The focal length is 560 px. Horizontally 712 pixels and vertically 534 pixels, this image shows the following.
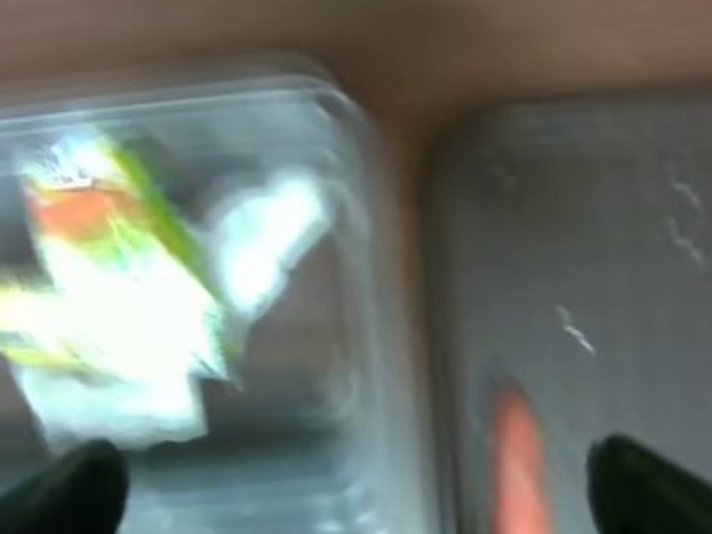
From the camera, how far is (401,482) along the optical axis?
0.25 m

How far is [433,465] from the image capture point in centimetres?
24.6

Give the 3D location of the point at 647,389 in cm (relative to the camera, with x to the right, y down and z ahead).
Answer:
(12.7, 5.3, 24.4)

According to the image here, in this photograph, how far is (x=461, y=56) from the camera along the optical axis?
10.24 inches

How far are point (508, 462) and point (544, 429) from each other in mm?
22

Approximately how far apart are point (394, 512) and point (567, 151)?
0.18 meters

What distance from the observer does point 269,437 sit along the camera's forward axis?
0.825 feet

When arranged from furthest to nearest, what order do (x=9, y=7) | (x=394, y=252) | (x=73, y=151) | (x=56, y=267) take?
(x=9, y=7) → (x=394, y=252) → (x=56, y=267) → (x=73, y=151)

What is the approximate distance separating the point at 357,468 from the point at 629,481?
181 mm

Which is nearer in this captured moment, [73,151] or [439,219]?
[73,151]

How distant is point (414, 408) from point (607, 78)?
173 mm

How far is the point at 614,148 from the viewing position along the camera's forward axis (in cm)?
25.0

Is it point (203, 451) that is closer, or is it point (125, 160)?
point (125, 160)

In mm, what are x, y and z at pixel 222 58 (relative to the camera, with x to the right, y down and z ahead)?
(-63, -99, 267)

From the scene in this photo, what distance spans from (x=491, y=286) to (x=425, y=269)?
3.0 cm

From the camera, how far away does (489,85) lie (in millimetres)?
258

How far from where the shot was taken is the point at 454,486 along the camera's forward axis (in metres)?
0.24

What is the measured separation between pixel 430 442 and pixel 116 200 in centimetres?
16.3

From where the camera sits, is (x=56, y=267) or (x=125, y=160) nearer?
(x=125, y=160)

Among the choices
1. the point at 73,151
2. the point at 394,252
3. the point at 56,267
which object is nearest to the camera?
the point at 73,151

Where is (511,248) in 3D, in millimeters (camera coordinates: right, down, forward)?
(69, -8, 250)

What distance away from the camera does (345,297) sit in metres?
0.25

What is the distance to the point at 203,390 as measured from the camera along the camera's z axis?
0.26m
